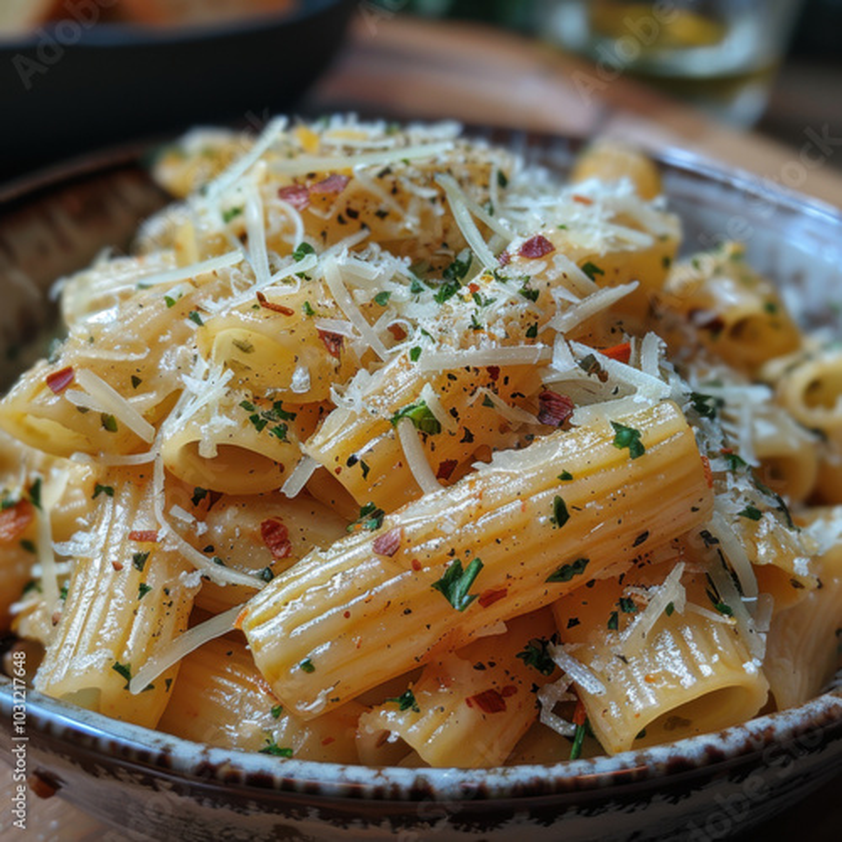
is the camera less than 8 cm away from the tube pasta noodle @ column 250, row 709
no
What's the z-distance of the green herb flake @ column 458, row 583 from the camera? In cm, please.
14.9 cm
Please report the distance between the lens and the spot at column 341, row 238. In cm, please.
18.0 cm
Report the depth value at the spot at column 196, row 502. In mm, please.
165 mm
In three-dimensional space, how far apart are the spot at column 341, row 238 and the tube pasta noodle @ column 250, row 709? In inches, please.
2.3 in
